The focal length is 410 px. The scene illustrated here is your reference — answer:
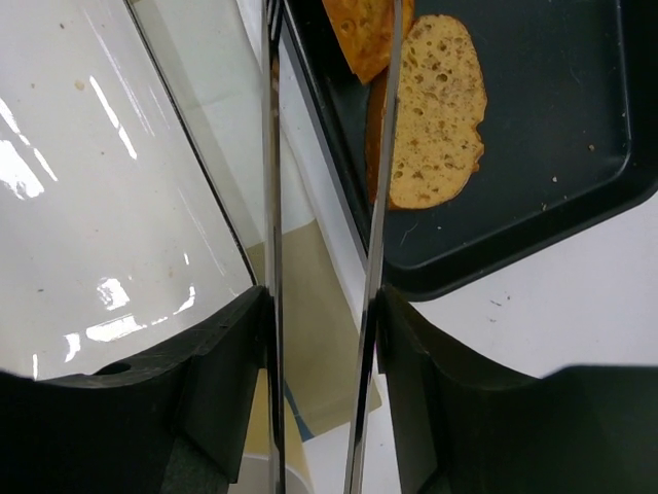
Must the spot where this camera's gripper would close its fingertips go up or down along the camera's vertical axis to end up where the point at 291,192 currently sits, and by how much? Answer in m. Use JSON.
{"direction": "up", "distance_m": 0.049}

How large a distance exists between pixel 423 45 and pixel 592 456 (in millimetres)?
232

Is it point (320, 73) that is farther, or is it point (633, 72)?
point (633, 72)

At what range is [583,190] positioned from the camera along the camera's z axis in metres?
0.30

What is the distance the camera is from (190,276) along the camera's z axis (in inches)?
9.11

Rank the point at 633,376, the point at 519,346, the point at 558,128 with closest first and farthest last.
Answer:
1. the point at 633,376
2. the point at 558,128
3. the point at 519,346

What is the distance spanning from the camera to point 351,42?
0.640ft

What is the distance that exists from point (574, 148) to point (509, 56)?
0.284ft

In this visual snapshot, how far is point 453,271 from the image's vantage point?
0.912 feet

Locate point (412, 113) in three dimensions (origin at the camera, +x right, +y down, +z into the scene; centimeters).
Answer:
(4.3, -7.5, 23.2)

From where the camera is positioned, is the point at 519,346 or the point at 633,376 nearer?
the point at 633,376

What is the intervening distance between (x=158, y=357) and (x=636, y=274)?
0.39 metres

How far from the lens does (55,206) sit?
0.684 ft

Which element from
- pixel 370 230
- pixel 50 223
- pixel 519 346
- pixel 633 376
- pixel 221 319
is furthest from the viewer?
pixel 519 346

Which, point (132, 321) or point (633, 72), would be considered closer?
point (132, 321)

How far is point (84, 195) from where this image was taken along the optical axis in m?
0.21

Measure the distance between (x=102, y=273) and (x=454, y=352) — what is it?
0.21 m

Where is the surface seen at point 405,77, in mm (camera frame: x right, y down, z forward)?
(38, -93, 225)

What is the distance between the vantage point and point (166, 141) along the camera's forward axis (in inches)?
8.22

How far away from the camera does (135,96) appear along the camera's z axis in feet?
0.66

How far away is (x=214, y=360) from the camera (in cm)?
8.5

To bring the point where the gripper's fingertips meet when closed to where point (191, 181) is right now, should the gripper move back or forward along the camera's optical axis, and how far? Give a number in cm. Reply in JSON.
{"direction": "forward", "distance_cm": 6.6}

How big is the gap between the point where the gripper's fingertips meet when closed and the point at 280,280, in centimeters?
10.7

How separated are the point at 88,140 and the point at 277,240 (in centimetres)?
11.1

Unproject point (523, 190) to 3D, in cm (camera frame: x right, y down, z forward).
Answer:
(13.4, -3.8, 29.0)

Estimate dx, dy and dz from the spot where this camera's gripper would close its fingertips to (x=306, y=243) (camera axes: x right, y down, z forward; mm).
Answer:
(-13, -19, 100)
